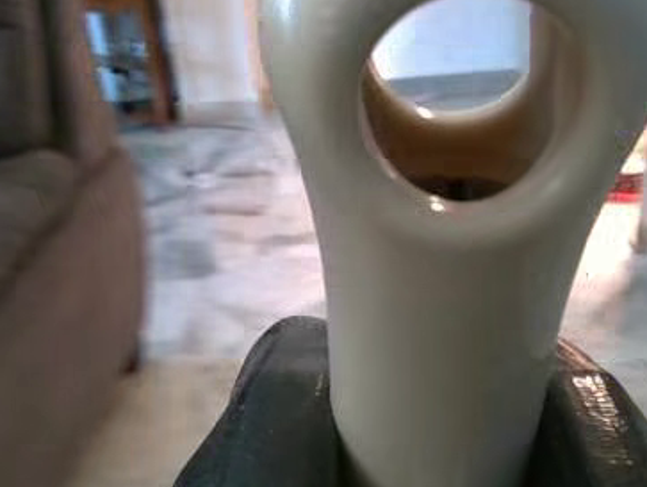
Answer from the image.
Q: Where along the depth axis is the spot at pixel x=466, y=462, counting from the camera in cm? A rough figure will do. Say it as you would aloud.
A: Six centimetres.
Q: What's the distance to the spot at pixel x=15, y=330 from the camera position in cm? A rough figure will do. Say it as you would aloud.
A: Ninety-one centimetres.
Q: What's the distance from my viewpoint to the spot at pixel x=551, y=318 in cm? A rough figure will do. Say it as you would aloud.
A: Six centimetres.
Q: At what distance from the camera does the spot at pixel x=539, y=420 appear in cm? A rough figure will do. Say it as you would aloud.
A: Seven centimetres.
Q: Estimate how far from the lens the spot at pixel x=344, y=418 is. (in cm) A rough figure will do. Say it as you would aloud.
A: Seven centimetres.
Q: How much distance separates the camera from the spot at pixel x=485, y=412 in cm? A rough figure will do. Say it as you would aloud.
A: Six centimetres.
